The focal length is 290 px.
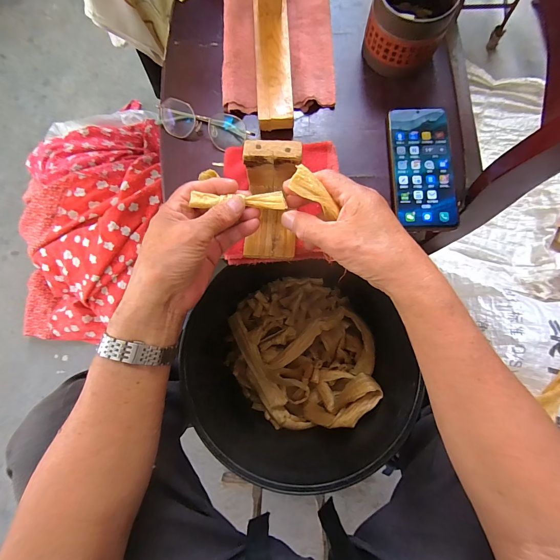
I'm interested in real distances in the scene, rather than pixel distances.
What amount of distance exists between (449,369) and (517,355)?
36.6cm

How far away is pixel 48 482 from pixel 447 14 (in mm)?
599

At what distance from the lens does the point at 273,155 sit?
0.299 m

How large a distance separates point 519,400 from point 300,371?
0.405 m

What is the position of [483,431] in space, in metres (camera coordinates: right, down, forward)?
(0.154, 0.114, 0.222)

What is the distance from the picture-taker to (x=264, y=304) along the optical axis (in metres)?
0.569

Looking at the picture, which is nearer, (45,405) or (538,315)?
(45,405)

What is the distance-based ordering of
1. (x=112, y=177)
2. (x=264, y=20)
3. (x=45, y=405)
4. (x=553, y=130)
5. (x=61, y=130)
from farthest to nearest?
1. (x=61, y=130)
2. (x=112, y=177)
3. (x=264, y=20)
4. (x=45, y=405)
5. (x=553, y=130)

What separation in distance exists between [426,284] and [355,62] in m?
0.351

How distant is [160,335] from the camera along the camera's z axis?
0.259m

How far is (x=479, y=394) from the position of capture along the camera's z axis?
8.74 inches

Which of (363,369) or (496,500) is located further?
(363,369)

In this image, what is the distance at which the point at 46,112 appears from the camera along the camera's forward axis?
3.070 ft

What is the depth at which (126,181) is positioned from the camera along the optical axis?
2.062 ft

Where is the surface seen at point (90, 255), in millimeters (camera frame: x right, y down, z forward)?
(-401, -52, 624)

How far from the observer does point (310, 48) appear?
40.6 centimetres

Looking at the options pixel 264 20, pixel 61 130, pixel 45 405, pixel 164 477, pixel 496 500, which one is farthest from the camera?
pixel 61 130

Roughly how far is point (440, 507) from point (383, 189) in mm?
360

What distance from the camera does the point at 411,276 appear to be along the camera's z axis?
23.2 cm

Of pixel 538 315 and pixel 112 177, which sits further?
pixel 112 177

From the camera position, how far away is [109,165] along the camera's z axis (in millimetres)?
663

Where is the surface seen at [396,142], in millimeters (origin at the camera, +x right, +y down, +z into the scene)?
(149, -177, 378)

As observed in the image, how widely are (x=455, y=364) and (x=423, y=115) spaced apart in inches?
12.49
